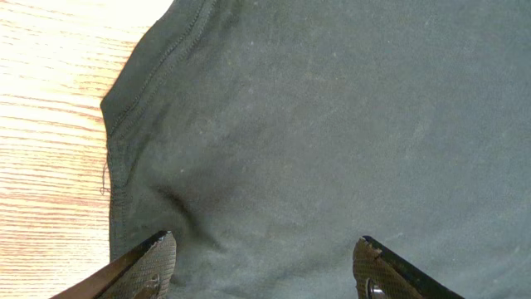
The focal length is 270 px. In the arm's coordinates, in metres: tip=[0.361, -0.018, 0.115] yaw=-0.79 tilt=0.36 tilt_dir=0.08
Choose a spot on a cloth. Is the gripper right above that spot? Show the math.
Cloth: at (318, 120)
Where the gripper would land: (228, 165)
Offset right in the image: about 0.073 m
Offset up in the image: about 0.034 m
Image right, in the arm's axes = (cos(yaw), sin(yaw)) = (cos(-0.79), sin(-0.79)) = (0.704, -0.710)
Image up, in the arm's axes = (-sin(yaw), cos(yaw)) = (0.710, 0.704)
Move = offset right * image right + offset up * image up = 0.073 * (0.704, -0.710) + 0.034 * (0.710, 0.704) = (0.076, -0.028) m
New position = tip + move = (0.361, -0.018) + (0.076, -0.028) = (0.437, -0.046) m
Distance to move = sqrt(0.076^2 + (-0.028)^2) = 0.081 m
Lined up (within 0.02 m)? 0.081 >= 0.02, so no
